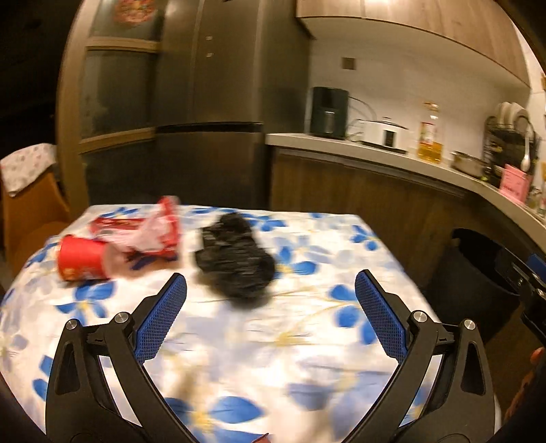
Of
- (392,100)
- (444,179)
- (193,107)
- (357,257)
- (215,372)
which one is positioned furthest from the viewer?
(392,100)

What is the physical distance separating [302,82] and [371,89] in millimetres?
446

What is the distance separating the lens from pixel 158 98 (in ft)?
3.072

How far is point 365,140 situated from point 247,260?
1.013m

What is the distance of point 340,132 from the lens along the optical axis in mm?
1039

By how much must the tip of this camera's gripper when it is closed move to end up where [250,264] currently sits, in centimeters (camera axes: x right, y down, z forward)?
(-2.0, 1.3, 7.2)

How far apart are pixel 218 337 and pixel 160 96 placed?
124.1 cm

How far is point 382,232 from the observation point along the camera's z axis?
2.669ft

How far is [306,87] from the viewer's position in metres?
1.165

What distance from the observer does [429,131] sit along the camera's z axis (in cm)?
79.7

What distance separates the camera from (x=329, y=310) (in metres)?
0.222

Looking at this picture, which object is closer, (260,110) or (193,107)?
(260,110)

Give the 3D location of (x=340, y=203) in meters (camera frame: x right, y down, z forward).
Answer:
(0.297, -0.060, 0.857)

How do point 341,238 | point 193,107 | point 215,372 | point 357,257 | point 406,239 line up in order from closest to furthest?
point 215,372
point 357,257
point 341,238
point 406,239
point 193,107

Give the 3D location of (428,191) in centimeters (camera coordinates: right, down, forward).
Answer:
(63.6, -10.4, 66.0)

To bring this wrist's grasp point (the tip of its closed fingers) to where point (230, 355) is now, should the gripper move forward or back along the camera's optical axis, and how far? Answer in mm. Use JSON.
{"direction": "forward", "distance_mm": 33}

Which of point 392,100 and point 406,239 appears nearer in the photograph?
point 406,239

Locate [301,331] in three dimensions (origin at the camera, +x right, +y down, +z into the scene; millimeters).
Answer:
(32, 120, 194)

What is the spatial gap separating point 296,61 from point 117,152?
3.755 feet

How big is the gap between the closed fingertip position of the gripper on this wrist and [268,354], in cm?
10.5

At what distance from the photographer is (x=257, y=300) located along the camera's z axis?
0.231 m

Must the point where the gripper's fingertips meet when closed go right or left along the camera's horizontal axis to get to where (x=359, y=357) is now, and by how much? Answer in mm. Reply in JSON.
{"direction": "right", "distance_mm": 91}

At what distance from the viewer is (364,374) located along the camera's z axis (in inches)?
5.70

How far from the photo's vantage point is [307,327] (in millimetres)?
199

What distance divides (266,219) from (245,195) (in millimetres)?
486

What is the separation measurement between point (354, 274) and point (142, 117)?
1.386 meters

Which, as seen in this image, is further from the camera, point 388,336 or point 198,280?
point 198,280
